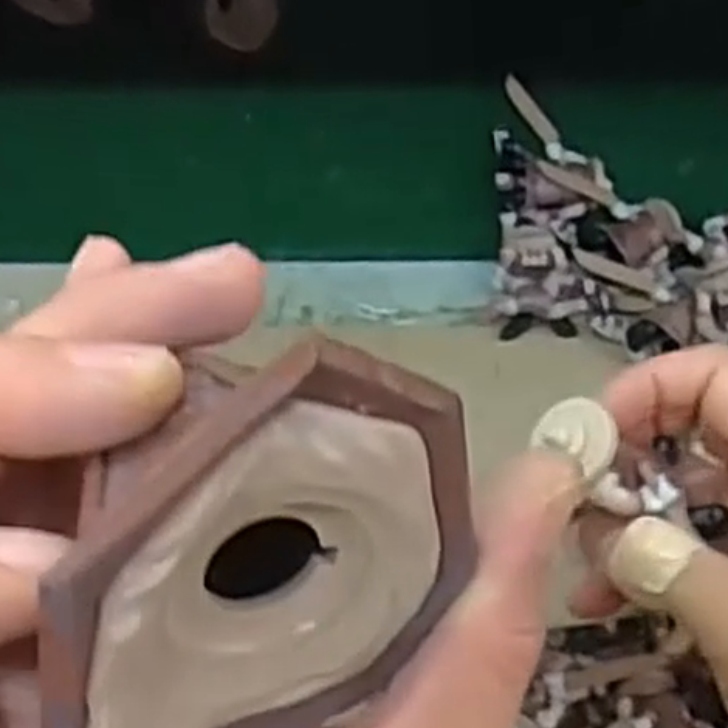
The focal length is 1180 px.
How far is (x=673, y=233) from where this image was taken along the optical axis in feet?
2.03

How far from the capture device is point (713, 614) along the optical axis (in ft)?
0.95

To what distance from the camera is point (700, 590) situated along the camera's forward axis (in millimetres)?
293

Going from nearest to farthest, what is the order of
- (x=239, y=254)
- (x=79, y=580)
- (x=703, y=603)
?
1. (x=79, y=580)
2. (x=239, y=254)
3. (x=703, y=603)

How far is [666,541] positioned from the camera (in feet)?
0.99

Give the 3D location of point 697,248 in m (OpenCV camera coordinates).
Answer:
(0.171, -0.059, 0.607)

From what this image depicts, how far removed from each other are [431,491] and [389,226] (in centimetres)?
52.2

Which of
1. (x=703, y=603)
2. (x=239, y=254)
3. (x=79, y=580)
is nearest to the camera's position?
(x=79, y=580)

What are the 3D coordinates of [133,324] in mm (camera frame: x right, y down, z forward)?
(-31, -5, 159)

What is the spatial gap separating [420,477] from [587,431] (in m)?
0.18

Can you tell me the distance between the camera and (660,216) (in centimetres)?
62.3

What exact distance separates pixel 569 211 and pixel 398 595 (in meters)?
0.50

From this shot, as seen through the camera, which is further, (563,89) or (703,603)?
(563,89)

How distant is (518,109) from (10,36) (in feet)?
0.92

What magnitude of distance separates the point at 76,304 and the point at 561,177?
0.49 meters

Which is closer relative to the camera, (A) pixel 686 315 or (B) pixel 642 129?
(A) pixel 686 315

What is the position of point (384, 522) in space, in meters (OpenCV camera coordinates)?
(0.003, 0.020, 0.149)

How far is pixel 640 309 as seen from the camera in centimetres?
60.4

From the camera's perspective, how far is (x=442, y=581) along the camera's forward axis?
158 mm

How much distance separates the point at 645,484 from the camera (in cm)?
32.3

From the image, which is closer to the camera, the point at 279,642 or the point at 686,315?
the point at 279,642

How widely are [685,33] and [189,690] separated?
2.812 feet

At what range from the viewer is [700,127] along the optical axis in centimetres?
93.7
